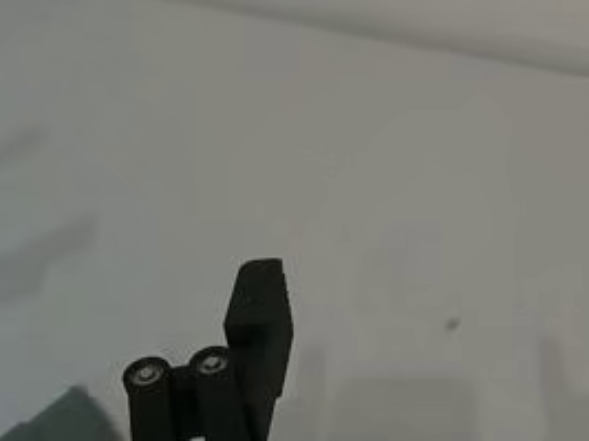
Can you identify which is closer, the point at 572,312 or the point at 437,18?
the point at 572,312

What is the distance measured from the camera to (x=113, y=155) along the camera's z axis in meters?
0.38

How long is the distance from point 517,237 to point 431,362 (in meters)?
0.06

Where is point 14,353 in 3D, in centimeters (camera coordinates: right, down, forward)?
(-9.3, 4.5, 31.7)

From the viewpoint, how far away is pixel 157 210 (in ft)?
1.16

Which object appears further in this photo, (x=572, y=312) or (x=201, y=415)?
(x=572, y=312)

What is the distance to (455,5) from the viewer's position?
0.42 meters

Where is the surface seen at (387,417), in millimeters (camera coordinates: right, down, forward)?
(29, 61, 271)

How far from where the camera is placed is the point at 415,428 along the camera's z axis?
26.7 centimetres

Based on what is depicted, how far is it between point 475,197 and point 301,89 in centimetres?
11.0

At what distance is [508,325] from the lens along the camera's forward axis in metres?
0.28

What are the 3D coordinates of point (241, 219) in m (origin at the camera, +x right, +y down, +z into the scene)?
(-0.019, -0.001, 0.342)

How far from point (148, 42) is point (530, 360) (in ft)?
0.88

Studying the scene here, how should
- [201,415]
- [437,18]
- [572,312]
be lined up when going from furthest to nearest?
[437,18]
[572,312]
[201,415]

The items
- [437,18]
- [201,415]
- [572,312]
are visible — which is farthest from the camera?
[437,18]

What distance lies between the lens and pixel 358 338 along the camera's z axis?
0.29 meters

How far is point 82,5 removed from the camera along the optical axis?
49.2 centimetres

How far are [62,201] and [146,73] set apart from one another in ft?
0.30

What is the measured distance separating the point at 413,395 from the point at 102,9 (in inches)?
11.96

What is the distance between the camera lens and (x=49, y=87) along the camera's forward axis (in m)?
0.43

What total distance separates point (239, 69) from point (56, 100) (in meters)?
0.09

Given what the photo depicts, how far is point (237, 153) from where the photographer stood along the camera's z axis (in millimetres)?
371
